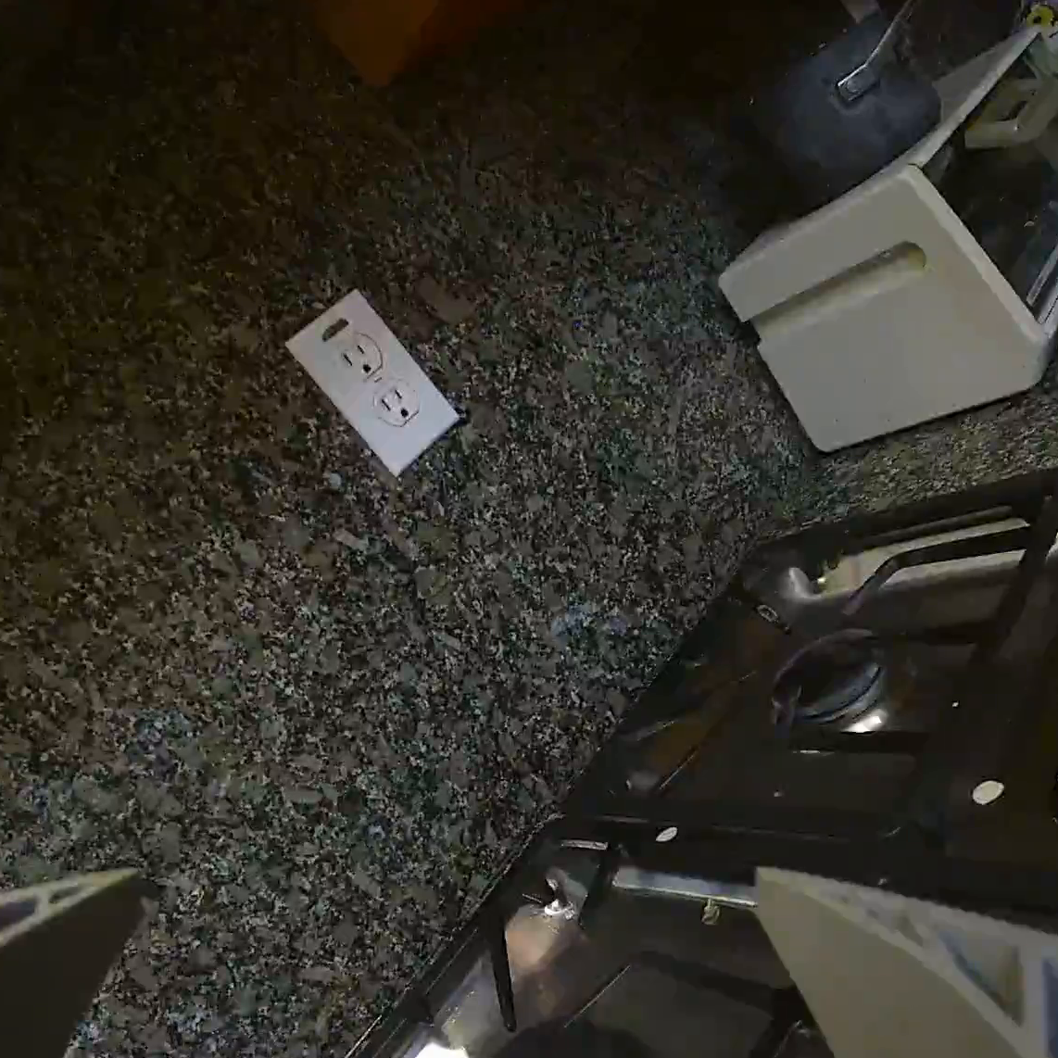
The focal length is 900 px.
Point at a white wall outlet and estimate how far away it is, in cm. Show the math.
Pixel: (352, 352)
Endpoints: (320, 315), (426, 447)
Apparent size = √((426 − 320)² + (447 − 315)²) = 169 px
Real size ≈ 11.1 cm
Depth = focal length × real size ÷ apparent size = 900 × 11.1 ÷ 169 = 59.1 cm
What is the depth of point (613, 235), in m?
0.71
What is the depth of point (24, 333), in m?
0.50
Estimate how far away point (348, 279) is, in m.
0.60
